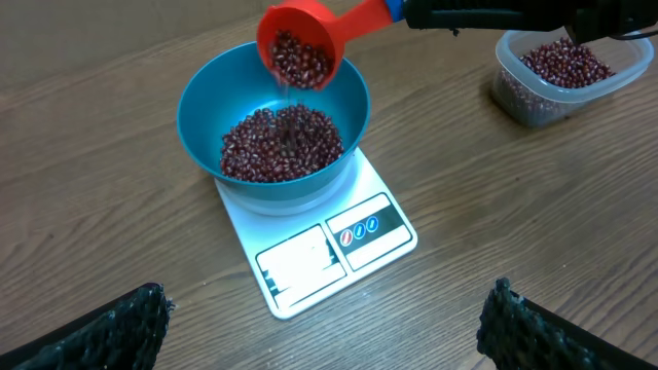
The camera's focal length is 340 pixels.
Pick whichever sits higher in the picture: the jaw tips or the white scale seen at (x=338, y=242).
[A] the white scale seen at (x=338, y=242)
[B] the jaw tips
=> A
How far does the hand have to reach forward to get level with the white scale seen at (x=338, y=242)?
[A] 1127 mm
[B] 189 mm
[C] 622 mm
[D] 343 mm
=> B
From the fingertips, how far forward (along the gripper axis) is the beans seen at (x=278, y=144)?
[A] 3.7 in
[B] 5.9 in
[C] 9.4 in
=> C
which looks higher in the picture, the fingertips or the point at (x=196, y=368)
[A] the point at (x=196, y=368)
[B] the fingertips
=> B
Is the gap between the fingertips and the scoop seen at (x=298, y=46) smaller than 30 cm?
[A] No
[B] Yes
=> B
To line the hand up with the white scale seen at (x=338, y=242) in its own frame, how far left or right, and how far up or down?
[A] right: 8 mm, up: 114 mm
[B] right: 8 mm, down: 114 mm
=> B
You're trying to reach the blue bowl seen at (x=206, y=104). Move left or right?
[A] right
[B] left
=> B
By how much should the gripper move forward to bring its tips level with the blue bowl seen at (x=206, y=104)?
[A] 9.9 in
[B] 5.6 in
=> A
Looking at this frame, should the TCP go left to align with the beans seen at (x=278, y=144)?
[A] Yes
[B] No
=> A
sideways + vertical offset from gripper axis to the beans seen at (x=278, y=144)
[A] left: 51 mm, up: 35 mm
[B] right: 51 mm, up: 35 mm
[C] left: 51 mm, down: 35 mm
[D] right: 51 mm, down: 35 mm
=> C
